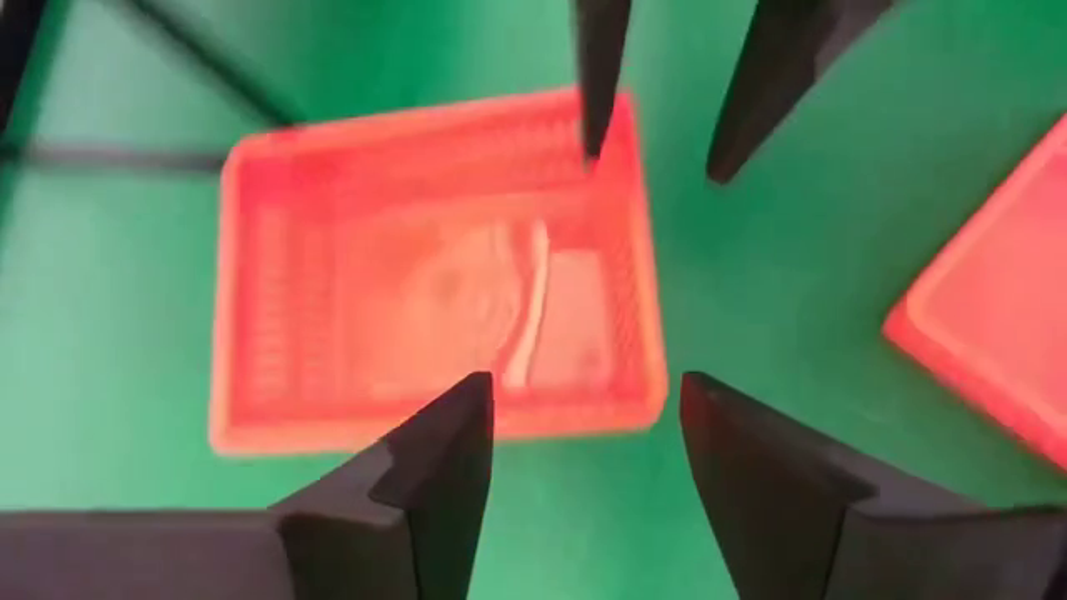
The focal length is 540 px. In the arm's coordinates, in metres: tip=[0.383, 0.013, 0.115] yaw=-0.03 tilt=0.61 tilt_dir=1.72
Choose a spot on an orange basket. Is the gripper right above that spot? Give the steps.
Orange basket: pixel (435, 255)
Where the gripper would land: (598, 417)
Gap right in the image ~ -0.072 m
Gap up in the image ~ 0.075 m
Image right, in the arm's axes = (cos(yaw), sin(yaw)) = (cos(-0.03), sin(-0.03)) = (1.000, -0.030)
Image up, in the arm's axes = (-sin(yaw), cos(yaw)) = (0.030, 1.000)
Move = gap right * image right + gap up * image up = -0.072 * (1.000, -0.030) + 0.075 * (0.030, 1.000) = (-0.070, 0.077) m
New position = tip + move = (0.383, 0.013) + (-0.070, 0.077) = (0.313, 0.090) m
Length of the move = sqrt((-0.070)**2 + 0.077**2) = 0.104 m
Lined up (within 0.02 m)? 0.104 >= 0.02, so no
